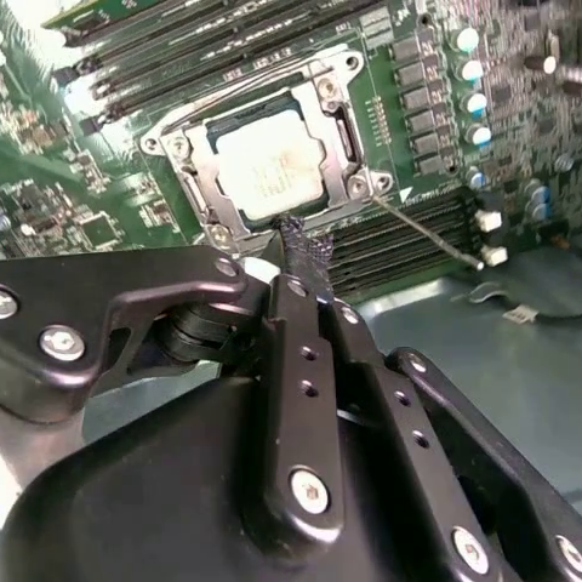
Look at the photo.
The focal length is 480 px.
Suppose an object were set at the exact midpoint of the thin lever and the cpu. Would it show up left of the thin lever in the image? Yes.
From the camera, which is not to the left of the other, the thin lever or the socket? The thin lever.
